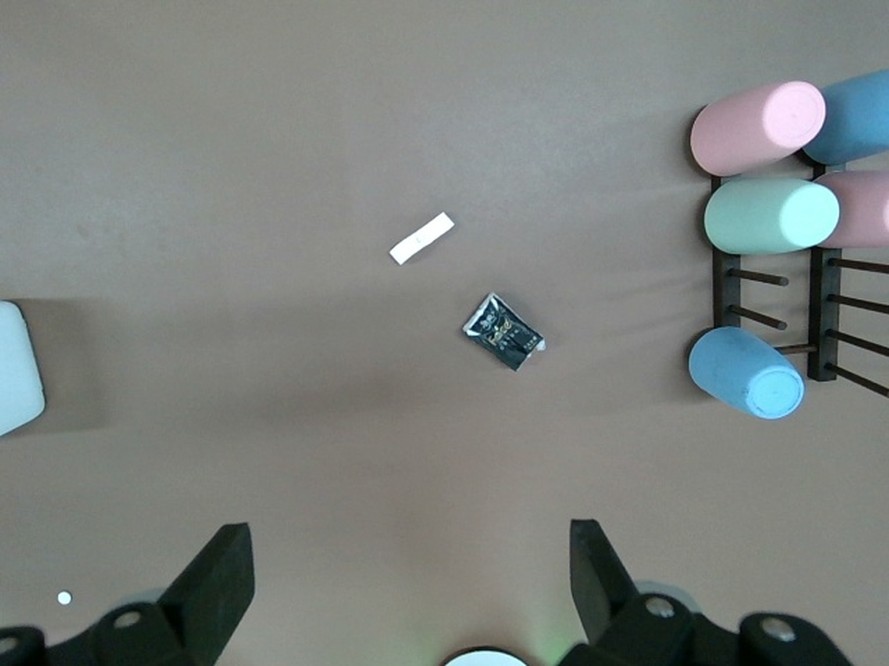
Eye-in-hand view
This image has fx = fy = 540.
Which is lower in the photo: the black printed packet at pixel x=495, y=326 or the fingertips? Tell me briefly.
The fingertips are lower in the photo.
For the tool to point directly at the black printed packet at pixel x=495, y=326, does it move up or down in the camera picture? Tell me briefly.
Up, in the camera frame.
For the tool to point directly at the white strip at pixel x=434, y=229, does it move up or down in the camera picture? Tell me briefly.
Up, in the camera frame.
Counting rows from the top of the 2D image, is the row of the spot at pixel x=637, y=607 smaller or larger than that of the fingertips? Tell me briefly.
The row number is larger for the spot at pixel x=637, y=607.
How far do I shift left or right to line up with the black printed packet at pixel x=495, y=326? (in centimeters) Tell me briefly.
About 6.5 cm to the right.
